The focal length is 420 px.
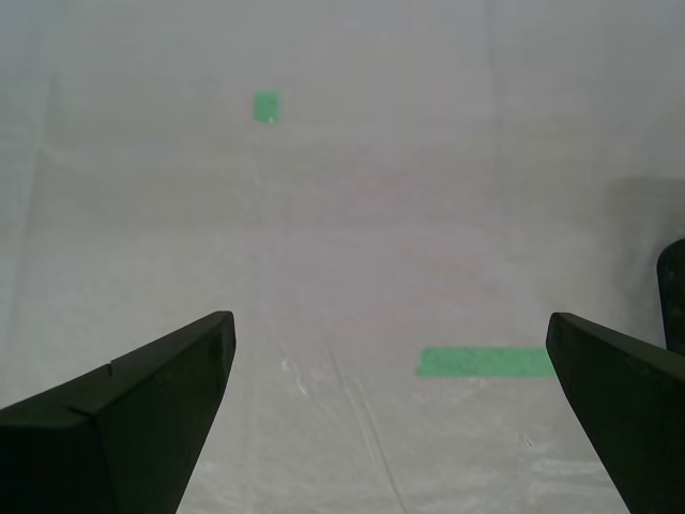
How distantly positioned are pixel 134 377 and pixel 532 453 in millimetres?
265

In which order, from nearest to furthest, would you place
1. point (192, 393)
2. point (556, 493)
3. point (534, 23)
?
1. point (192, 393)
2. point (556, 493)
3. point (534, 23)

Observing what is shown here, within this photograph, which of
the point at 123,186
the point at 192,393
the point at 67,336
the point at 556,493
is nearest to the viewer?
the point at 192,393

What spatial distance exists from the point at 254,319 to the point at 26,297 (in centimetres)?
16.2

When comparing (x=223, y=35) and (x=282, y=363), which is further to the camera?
(x=223, y=35)

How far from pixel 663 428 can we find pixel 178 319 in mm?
273

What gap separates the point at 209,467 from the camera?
0.26 m

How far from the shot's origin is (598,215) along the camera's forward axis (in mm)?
293

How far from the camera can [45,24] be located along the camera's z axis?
33.8cm

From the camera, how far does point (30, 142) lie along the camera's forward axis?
12.38 inches

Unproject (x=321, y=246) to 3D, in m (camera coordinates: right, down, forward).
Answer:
(-0.021, -0.010, 0.292)

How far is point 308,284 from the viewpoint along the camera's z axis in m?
0.29

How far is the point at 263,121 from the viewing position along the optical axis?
31.4 centimetres

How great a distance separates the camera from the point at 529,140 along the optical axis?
30.6cm

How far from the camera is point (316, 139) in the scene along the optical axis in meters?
0.31

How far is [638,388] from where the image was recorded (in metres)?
0.08

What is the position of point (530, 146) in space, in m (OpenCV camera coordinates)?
(0.131, -0.084, 0.304)

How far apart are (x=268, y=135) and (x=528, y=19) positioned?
22.4cm

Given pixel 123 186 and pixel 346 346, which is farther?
pixel 123 186

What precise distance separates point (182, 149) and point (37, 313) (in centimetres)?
15.2

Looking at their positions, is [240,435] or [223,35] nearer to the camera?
[240,435]

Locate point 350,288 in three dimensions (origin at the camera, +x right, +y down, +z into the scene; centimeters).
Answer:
(-0.1, 1.8, 28.5)

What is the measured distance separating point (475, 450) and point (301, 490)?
0.11 m
